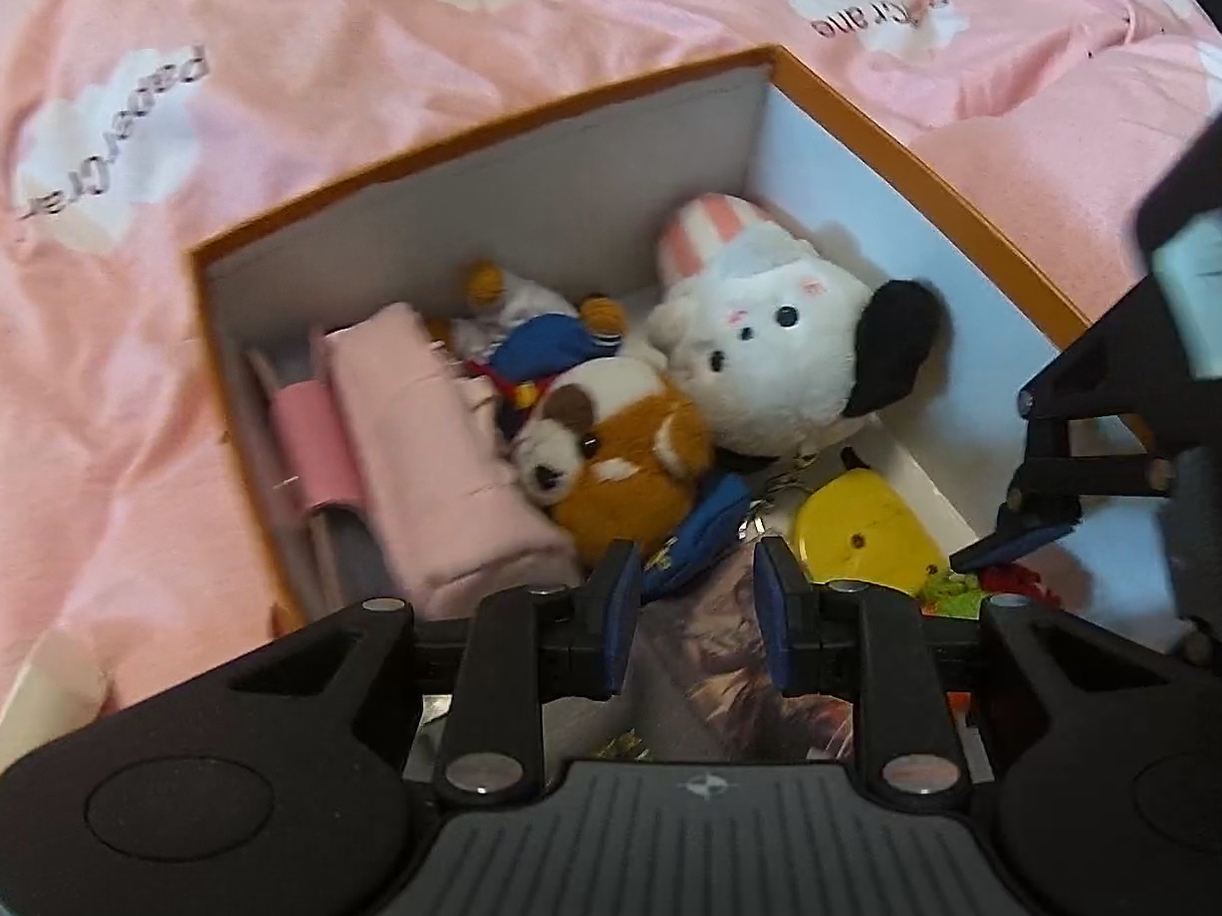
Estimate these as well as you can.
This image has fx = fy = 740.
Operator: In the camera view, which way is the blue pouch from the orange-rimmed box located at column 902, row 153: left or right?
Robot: left
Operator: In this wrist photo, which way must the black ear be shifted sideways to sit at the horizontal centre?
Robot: left
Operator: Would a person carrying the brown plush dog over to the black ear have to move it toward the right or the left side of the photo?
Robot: right
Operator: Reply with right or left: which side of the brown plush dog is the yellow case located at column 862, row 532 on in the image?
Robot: right
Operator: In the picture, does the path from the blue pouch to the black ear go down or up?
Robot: up
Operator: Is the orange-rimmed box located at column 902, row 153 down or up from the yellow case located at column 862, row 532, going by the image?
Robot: up
